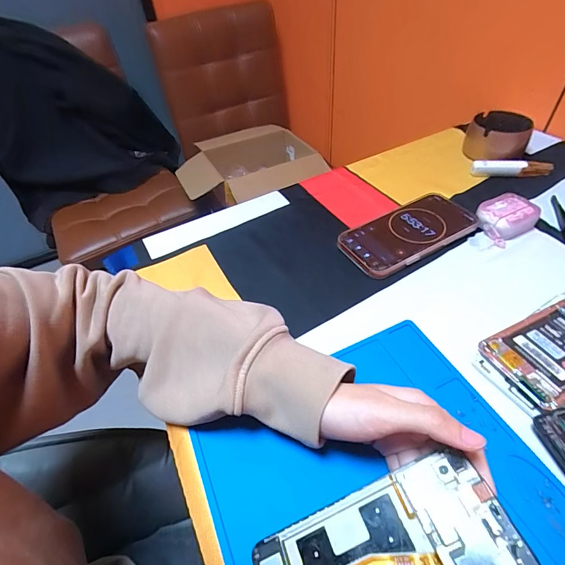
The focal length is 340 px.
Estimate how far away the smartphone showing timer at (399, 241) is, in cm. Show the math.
Edge pixels: (350, 260), (466, 210)
True size ≈ 15.5 cm
Size in pixels = √((466 - 350)² + (260 - 210)²) = 126 px
Distance from the camera = focal length · true size / size in pixels = 340 · 15.5 / 126 = 41.8 cm
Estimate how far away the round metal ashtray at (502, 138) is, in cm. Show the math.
Edge pixels: (465, 134), (531, 134)
True size ≈ 10.4 cm
Size in pixels = 531 - 465 = 66 px
Distance from the camera = focal length · true size / size in pixels = 340 · 10.4 / 66 = 53.6 cm
